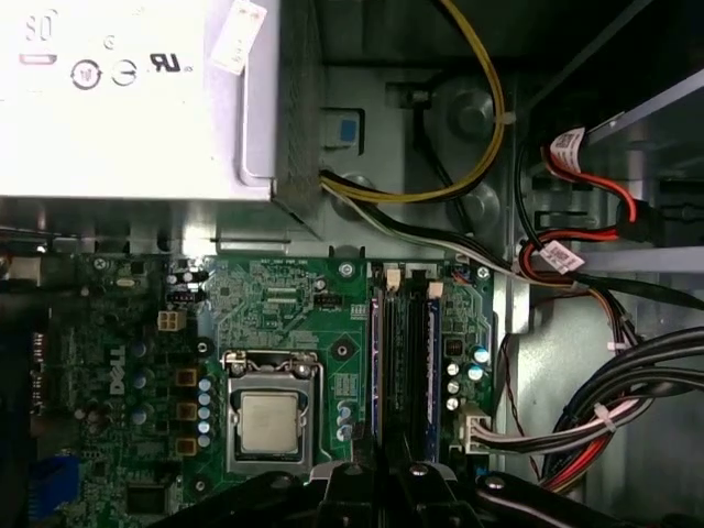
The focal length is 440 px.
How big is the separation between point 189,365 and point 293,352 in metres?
0.06

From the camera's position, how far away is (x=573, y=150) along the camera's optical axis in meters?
0.17

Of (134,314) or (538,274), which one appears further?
(134,314)

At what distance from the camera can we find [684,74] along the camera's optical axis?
4.92 inches

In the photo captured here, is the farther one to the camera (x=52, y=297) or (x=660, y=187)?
(x=660, y=187)

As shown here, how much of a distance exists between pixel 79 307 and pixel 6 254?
47mm

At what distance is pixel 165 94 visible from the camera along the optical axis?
9.2 centimetres

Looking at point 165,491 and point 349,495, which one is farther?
point 165,491

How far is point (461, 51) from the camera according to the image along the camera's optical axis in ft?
0.72

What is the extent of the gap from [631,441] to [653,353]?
0.359ft

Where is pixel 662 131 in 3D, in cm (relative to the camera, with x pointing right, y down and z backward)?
(11.1, -4.9, -15.4)

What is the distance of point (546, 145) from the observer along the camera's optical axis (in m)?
0.19

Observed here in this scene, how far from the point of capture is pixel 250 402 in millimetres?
227

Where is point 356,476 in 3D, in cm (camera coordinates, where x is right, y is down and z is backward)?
(0.1, 5.1, -10.6)

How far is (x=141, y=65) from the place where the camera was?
0.300 feet

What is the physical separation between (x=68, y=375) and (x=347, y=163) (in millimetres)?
191

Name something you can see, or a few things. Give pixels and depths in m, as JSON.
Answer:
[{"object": "processor socket", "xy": [270, 425], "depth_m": 0.227}]

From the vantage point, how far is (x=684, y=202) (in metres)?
0.24
